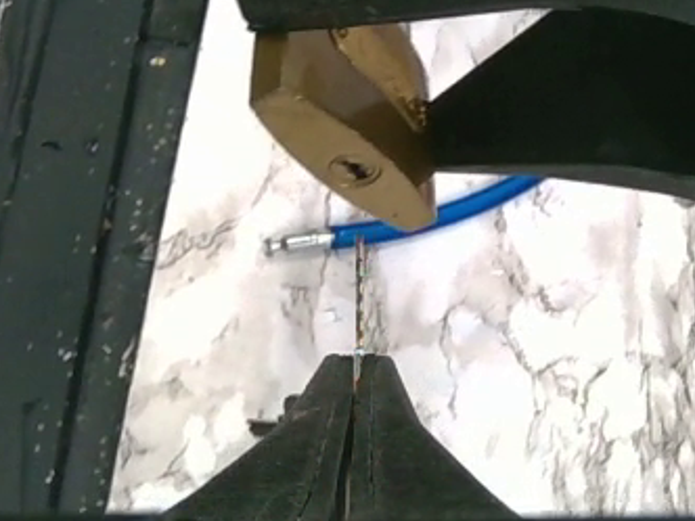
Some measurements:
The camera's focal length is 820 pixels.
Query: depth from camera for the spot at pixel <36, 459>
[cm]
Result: 36.5 cm
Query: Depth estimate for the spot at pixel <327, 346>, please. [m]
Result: 0.405 m
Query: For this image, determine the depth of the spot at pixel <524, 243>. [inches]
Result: 17.4 in
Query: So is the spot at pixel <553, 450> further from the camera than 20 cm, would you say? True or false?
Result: true
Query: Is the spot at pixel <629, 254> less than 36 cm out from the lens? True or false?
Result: false
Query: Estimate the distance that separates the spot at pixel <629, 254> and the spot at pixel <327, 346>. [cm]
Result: 18.4 cm
